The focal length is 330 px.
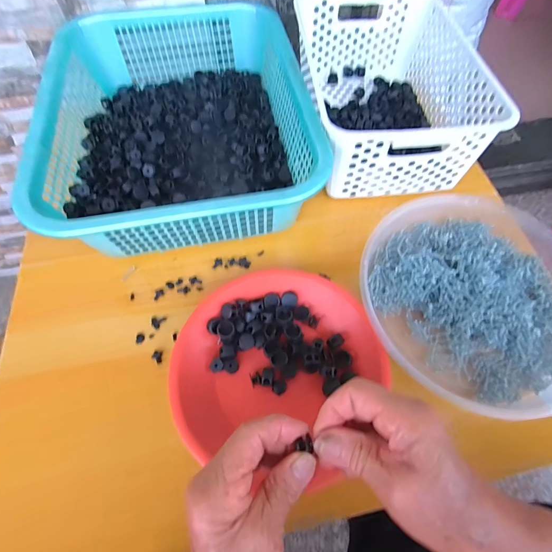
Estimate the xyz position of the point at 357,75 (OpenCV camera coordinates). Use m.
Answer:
(0.137, -0.334, 0.541)

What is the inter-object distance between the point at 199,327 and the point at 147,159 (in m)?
0.222

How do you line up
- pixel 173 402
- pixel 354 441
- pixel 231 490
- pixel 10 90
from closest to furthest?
pixel 231 490 < pixel 354 441 < pixel 173 402 < pixel 10 90

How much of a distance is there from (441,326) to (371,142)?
20.2 centimetres

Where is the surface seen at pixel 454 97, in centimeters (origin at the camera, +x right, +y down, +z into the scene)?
(23.8, -23.8, 42.8)

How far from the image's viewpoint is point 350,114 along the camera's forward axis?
48.2cm

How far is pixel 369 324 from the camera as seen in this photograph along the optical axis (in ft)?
1.024

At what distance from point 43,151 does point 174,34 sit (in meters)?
0.291

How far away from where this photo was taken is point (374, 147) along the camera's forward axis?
341 millimetres

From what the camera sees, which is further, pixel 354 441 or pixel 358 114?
pixel 358 114

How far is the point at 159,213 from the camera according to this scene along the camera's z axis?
29.7 centimetres

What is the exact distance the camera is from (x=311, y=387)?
1.027 feet

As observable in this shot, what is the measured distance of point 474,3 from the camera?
81.8 centimetres

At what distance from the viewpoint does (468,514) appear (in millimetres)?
170

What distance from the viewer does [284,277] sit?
353 mm

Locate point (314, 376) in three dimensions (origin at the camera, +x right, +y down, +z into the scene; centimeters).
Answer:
(3.7, 9.7, 31.8)

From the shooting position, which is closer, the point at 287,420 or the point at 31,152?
the point at 287,420

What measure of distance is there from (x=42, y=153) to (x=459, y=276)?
0.450 meters

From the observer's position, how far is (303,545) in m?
0.649

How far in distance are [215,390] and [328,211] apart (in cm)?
27.8

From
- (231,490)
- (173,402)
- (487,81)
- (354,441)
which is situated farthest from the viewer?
(487,81)

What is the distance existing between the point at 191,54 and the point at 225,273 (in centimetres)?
37.6

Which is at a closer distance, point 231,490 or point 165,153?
point 231,490
